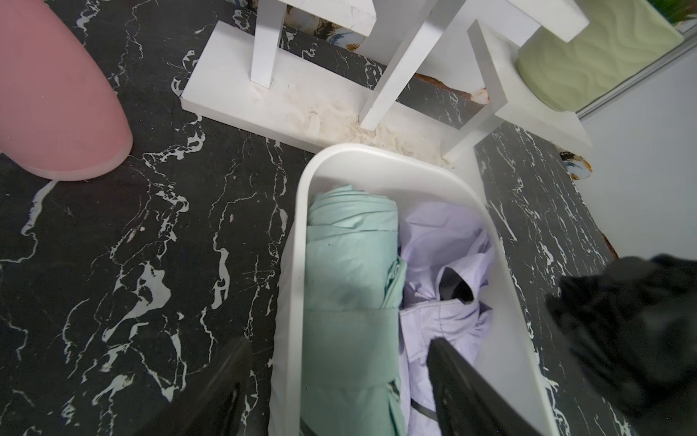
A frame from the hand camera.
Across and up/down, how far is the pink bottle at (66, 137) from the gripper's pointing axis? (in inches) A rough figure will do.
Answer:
Left by 8 inches, up by 2 inches
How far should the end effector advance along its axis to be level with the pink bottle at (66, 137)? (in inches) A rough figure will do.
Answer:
5 inches
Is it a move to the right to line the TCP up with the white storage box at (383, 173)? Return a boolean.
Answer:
True
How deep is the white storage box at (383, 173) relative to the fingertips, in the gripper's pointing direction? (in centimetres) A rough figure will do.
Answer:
12 centimetres
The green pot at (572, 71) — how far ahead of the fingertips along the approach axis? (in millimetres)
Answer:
220 millimetres
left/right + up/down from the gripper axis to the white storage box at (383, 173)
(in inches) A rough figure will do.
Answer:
Right by 1 inch / up by 1 inch
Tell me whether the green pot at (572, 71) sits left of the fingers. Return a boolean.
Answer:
False
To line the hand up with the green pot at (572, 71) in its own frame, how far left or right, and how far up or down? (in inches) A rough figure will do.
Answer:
Right by 9 inches, up by 4 inches
